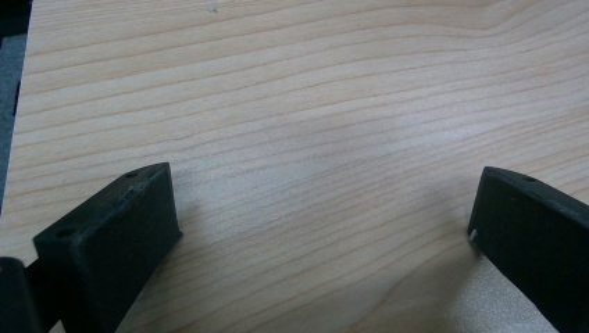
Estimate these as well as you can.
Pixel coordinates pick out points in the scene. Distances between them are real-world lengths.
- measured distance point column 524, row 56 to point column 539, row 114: 3.0 cm
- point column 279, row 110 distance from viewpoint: 12.2 cm
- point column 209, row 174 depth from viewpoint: 11.0 cm
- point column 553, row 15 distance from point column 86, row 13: 22.0 cm
